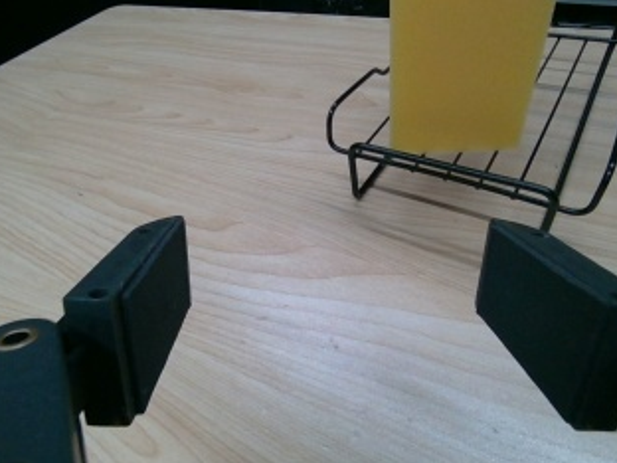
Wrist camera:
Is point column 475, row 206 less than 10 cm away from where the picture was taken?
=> No.
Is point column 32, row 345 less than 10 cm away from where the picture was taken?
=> Yes.
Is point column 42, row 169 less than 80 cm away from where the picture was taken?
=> Yes.
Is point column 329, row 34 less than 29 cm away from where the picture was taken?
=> No.
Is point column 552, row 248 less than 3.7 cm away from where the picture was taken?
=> No.
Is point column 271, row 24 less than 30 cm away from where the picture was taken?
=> No.
